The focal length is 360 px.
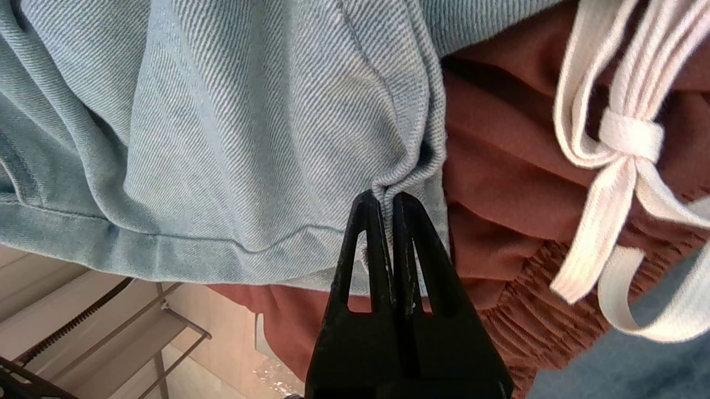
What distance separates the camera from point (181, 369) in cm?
192.2

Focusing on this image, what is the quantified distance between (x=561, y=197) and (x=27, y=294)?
1.631 meters

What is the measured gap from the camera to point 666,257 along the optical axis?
0.123 metres

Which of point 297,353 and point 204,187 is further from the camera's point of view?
point 297,353

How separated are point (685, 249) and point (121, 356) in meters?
1.915

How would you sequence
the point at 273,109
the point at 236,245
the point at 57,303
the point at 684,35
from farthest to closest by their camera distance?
1. the point at 57,303
2. the point at 236,245
3. the point at 273,109
4. the point at 684,35

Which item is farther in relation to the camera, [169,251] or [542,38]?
[169,251]

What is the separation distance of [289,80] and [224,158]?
3.9cm

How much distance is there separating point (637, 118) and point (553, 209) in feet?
0.130

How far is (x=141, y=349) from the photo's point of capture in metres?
1.628

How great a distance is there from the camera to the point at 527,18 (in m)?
0.097

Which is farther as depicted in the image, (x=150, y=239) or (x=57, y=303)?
(x=57, y=303)

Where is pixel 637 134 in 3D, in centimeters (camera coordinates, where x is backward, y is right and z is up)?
(-8.6, 6.8, 1.7)

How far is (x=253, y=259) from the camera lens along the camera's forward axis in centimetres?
17.7

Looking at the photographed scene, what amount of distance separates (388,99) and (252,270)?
12.1 centimetres

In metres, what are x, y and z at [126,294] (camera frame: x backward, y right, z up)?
(-1.437, -0.927, -0.370)

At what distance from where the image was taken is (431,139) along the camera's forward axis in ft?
0.339

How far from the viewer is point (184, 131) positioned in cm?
13.7

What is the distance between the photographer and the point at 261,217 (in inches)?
5.94

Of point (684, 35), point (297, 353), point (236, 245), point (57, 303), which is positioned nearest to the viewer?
point (684, 35)

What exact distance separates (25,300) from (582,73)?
165.4 cm

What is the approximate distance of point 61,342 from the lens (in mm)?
1231

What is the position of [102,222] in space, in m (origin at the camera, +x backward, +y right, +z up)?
(-0.206, -0.147, -0.011)
